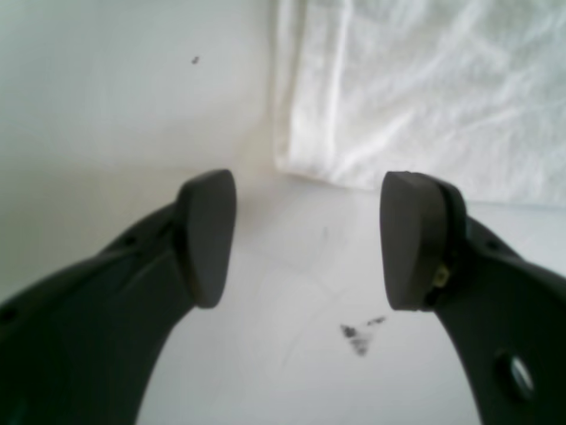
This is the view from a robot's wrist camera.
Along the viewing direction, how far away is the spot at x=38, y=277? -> Around 123mm
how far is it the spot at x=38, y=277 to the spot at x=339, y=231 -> Around 112mm
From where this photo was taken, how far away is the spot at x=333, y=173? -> Around 124mm
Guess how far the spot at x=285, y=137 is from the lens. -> Around 123mm
